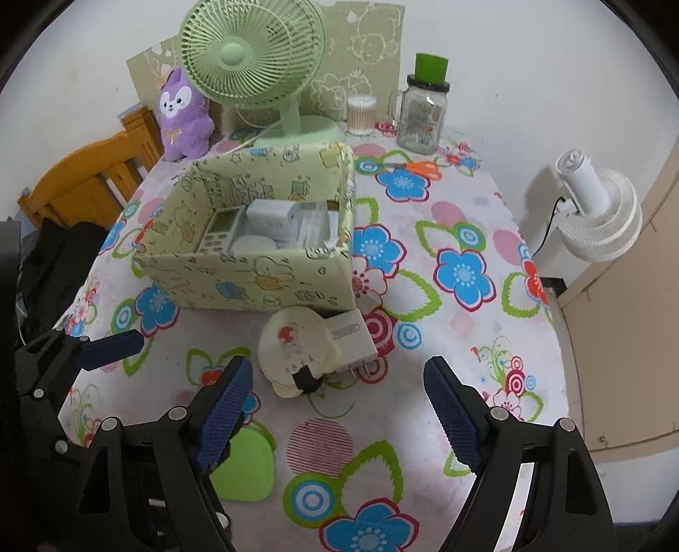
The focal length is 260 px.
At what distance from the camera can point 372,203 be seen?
0.34 meters

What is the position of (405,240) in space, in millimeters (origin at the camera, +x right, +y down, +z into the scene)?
(83, -61, 309)

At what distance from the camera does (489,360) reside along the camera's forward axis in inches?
9.08

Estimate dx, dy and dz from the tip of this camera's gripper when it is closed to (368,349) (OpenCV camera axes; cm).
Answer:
(2.5, 1.4, 8.9)

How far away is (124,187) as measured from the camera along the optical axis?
1.792 feet

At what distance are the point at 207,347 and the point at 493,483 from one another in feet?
0.89

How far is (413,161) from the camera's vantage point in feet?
1.31

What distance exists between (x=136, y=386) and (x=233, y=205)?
0.851 ft

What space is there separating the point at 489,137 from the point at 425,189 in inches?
13.83

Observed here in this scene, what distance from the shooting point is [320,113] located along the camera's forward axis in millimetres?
478

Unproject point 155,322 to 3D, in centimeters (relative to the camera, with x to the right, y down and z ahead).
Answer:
(-22.2, 3.9, 26.1)

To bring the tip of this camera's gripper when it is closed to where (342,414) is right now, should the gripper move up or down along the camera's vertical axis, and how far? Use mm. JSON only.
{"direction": "down", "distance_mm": 73}

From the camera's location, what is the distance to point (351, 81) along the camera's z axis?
16.03 inches

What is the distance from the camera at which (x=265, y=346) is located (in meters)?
0.23

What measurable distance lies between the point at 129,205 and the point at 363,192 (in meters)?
0.46

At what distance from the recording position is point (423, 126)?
0.36 m

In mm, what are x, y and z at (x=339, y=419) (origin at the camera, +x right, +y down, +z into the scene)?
(2, 114, 212)

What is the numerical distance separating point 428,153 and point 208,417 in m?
0.49

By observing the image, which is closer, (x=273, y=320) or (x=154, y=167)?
(x=273, y=320)

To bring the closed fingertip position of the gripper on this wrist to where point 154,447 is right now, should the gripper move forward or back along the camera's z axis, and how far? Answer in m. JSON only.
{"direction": "back", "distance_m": 0.076}

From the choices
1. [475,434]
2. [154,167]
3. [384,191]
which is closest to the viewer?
[475,434]

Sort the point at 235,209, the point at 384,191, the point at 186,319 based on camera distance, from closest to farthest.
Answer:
the point at 186,319, the point at 235,209, the point at 384,191

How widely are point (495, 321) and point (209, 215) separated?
0.37 metres

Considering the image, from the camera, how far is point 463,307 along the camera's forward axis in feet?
0.86

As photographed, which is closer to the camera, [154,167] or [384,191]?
[384,191]

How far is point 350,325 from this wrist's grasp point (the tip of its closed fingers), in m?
0.10
